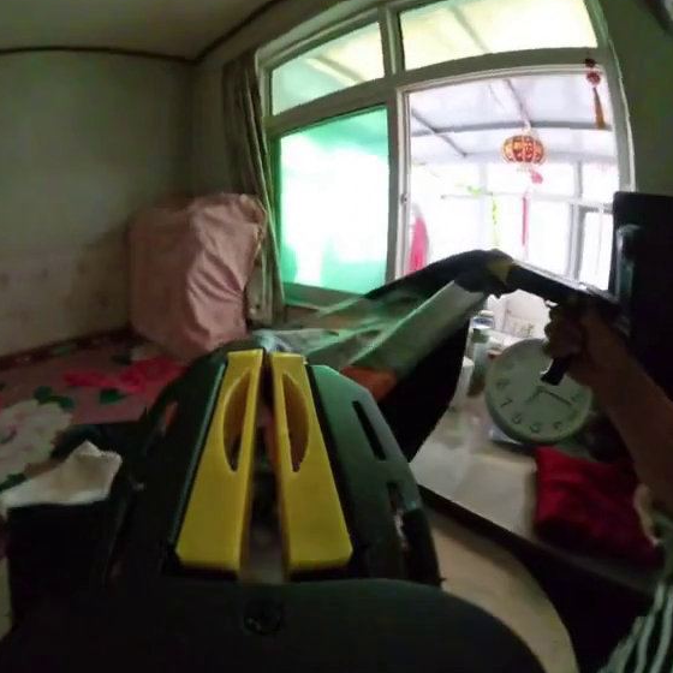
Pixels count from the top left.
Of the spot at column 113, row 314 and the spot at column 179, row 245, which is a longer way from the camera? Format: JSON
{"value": "spot at column 113, row 314"}
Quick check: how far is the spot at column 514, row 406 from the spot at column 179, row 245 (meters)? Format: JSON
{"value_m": 1.60}
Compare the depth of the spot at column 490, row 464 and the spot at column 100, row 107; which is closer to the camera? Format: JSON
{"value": "spot at column 490, row 464"}
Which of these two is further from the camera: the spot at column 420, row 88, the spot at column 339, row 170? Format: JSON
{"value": "spot at column 339, row 170"}
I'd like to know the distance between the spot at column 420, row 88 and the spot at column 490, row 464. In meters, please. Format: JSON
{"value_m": 1.61}
